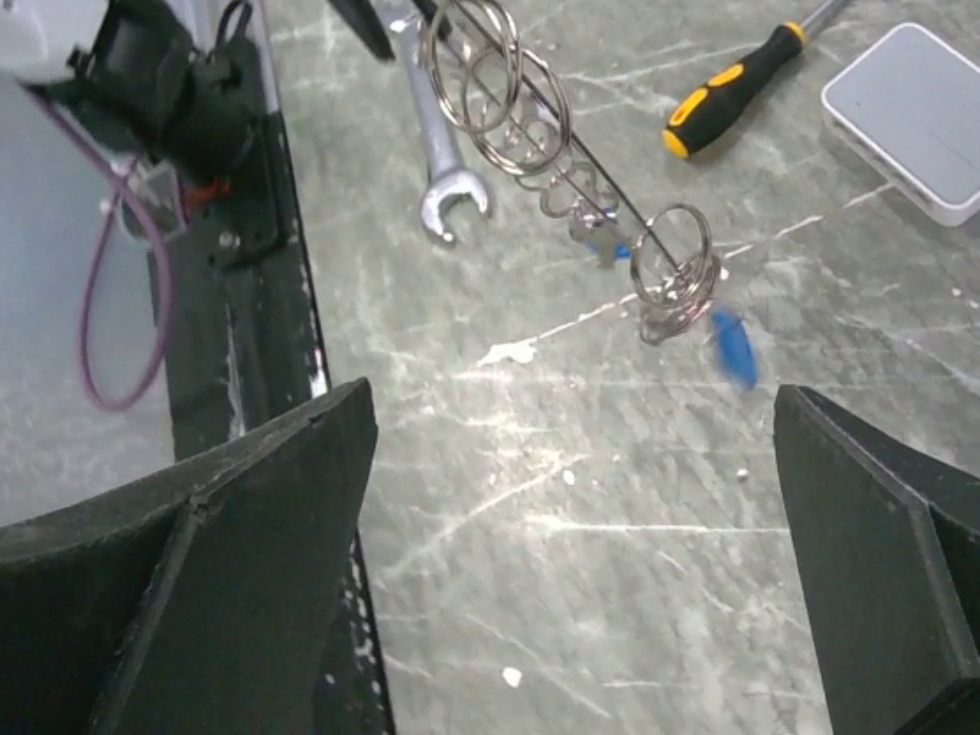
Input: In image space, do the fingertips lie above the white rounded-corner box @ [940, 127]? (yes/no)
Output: No
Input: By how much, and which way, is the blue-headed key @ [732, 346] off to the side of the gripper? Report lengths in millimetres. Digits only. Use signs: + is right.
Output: +75
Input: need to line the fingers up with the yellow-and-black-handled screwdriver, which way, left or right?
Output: right
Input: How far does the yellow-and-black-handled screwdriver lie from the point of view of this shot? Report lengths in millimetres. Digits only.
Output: 438
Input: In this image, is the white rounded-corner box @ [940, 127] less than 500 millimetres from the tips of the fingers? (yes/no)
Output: Yes
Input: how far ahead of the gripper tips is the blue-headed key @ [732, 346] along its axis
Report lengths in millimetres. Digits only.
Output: 172
